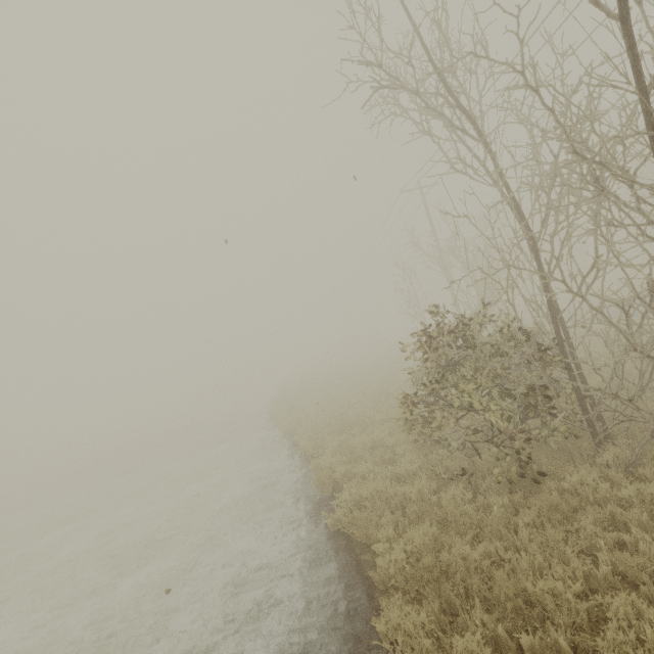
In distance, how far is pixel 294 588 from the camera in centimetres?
577

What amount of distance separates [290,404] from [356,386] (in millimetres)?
4289

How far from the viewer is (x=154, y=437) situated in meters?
27.8

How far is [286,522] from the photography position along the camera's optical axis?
7.98 metres

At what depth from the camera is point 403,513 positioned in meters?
6.74

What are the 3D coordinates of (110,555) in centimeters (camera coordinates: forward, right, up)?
(966, -639, -675)

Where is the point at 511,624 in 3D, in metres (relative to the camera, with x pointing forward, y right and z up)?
(3.64, 2.05, -3.32)

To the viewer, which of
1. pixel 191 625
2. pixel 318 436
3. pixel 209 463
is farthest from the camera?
pixel 209 463

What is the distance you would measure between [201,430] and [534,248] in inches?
960

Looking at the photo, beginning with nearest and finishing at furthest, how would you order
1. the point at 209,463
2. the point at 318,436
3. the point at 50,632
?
the point at 50,632
the point at 318,436
the point at 209,463

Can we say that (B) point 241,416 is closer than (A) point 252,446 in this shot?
No

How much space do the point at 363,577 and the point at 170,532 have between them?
7.35 meters

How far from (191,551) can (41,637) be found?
3.10 m

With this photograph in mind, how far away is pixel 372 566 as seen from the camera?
18.1 ft

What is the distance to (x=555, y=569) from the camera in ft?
13.1

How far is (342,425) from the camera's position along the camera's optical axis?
1292 centimetres

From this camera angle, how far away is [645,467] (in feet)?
18.4

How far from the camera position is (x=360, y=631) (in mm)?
4477

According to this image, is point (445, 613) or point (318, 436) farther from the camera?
point (318, 436)

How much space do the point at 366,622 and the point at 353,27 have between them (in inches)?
381

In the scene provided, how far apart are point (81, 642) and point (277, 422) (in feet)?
38.8

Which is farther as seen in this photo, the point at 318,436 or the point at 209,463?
the point at 209,463
